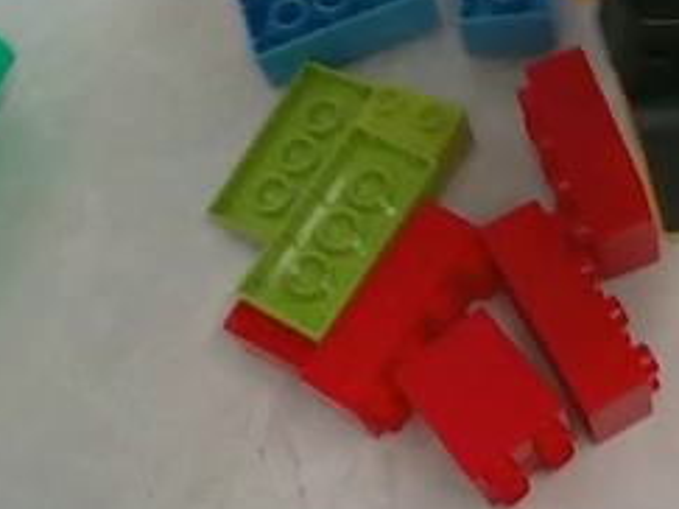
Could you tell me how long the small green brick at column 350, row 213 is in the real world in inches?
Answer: 2.6 inches
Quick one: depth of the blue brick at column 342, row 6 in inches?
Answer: 14.6 inches
